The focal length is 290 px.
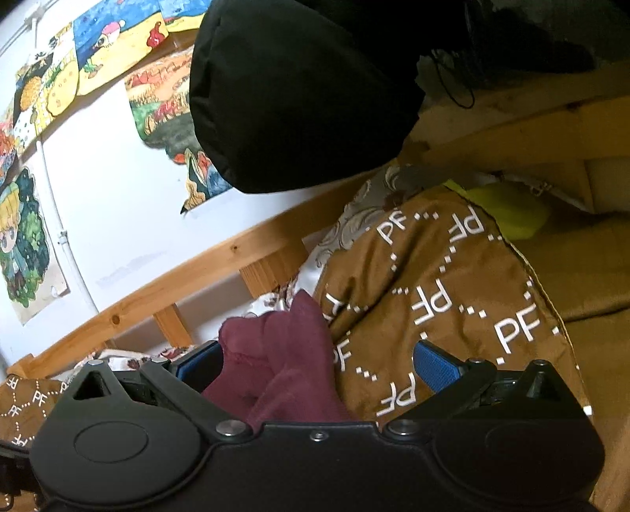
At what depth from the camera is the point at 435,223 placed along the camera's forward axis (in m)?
0.228

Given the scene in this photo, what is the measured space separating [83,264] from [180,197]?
284mm

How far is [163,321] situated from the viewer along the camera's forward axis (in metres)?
0.485

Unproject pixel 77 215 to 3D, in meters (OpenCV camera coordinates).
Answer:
(-0.537, -0.127, 0.480)

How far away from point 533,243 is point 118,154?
0.701 metres

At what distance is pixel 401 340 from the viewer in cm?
21.4

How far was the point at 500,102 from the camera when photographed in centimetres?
24.5

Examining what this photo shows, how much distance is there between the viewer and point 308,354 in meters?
0.238

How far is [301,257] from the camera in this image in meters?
0.504

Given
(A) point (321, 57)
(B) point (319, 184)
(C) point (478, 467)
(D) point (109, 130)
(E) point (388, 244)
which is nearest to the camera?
(C) point (478, 467)

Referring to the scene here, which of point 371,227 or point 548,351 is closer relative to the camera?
point 548,351

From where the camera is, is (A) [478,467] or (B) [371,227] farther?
(B) [371,227]

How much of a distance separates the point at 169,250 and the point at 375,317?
45.8 cm

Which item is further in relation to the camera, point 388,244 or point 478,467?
point 388,244

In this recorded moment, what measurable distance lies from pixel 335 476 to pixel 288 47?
253 millimetres

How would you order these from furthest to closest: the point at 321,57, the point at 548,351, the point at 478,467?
the point at 321,57 > the point at 548,351 > the point at 478,467

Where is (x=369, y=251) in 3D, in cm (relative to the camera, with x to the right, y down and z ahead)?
(4.5, -1.8, 25.3)

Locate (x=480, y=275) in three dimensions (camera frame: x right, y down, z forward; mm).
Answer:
(122, 3, 198)

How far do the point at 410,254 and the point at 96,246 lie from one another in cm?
61.7

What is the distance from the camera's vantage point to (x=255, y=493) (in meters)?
0.037

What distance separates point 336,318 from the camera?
0.253 metres

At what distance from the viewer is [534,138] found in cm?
22.6

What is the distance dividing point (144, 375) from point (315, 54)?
0.233 metres
